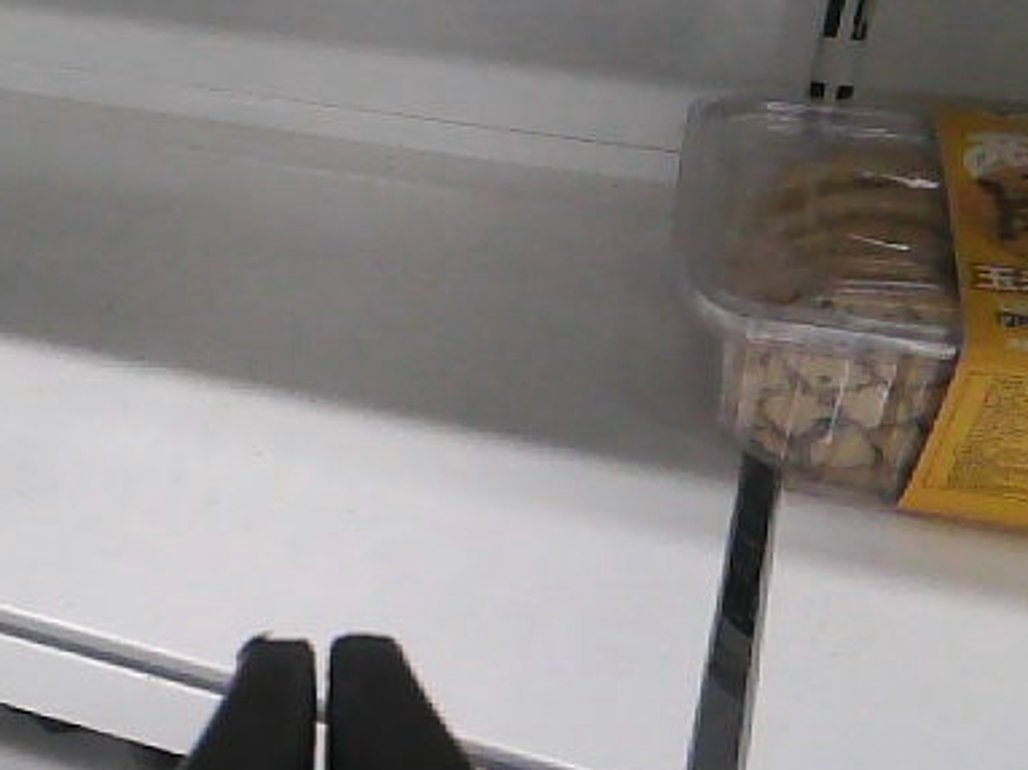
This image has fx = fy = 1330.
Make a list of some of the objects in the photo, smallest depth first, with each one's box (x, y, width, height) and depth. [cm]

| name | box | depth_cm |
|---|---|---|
| clear plastic food container | [676, 99, 285, 400] | 45.4 |
| clear plastic lid | [676, 99, 285, 261] | 46.2 |

